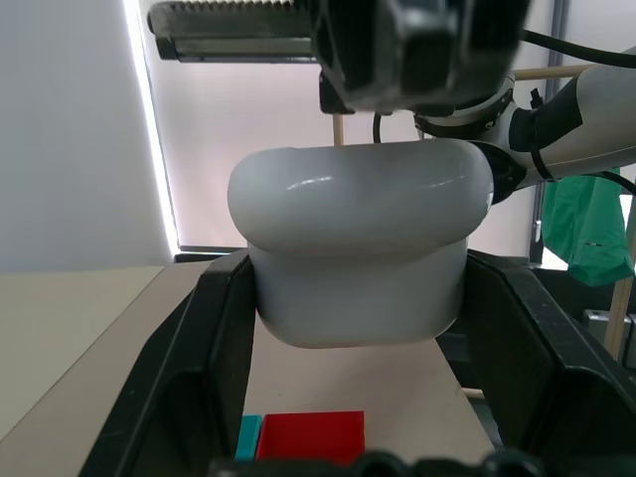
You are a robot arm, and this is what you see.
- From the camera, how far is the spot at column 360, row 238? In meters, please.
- about 0.075 meters
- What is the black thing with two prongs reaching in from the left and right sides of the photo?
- It is a robot gripper, seen from a camera mounted close to it.
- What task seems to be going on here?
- A gripper seems to be holding a smooth, glossy white object above a table, perhaps to pick it up or move it.
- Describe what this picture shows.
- A close-up from a gripper's camera shows a rounded, glossy white object between two black fingers, with a red block and a teal one on a pale table below, and a robot arm and a green cloth or bag in the background on the right.
